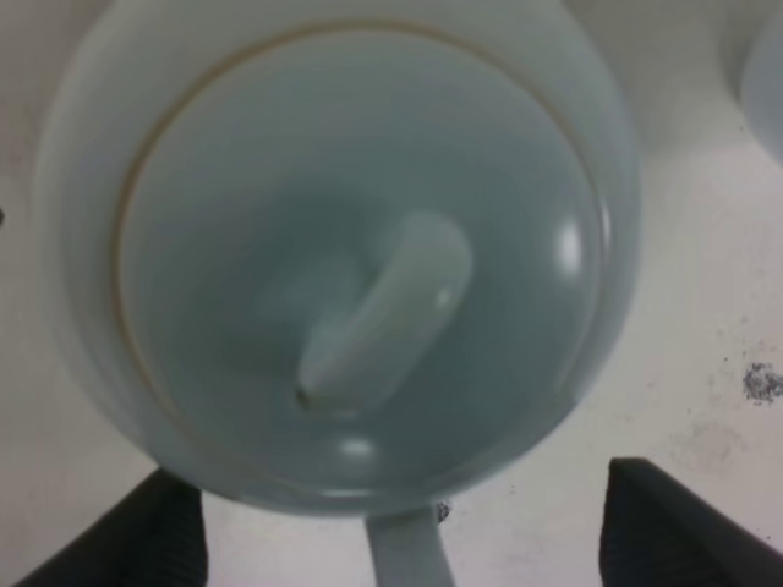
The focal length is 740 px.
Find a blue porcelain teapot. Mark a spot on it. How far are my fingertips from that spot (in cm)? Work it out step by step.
Where the fingertips would meet: at (419, 479), depth ≈ 12.4 cm
Blue porcelain teapot: at (245, 221), depth ≈ 6.7 cm
Ahead = object depth − fingertip depth = 6.7 − 12.4 = -5.7 cm
Right of the fingertips ≈ -1.7 cm
Down from the fingertips ≈ -3.7 cm
Straight-line distance = √(ahead² + right² + down²) = √((-5.7)² + (-1.7)² + (-3.7)²) = 7.0 cm
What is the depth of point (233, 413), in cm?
7.3
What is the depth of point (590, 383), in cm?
16.4
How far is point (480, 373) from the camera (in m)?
0.073
